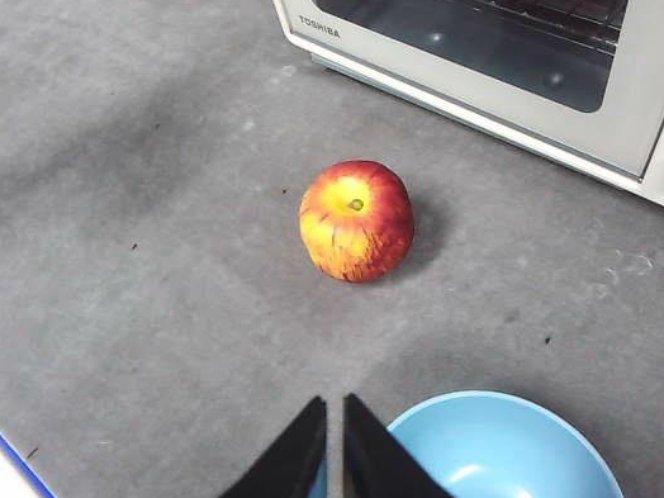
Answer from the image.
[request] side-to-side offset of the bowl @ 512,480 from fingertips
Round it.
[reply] right 9 centimeters
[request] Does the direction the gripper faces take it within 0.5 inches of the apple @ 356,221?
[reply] no
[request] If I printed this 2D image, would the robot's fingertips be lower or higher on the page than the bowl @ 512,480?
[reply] higher
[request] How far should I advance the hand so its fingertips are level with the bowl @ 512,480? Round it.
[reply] about 14 centimeters
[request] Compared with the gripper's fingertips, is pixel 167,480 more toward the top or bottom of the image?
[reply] bottom
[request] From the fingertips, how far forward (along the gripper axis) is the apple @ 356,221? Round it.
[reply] about 22 centimeters
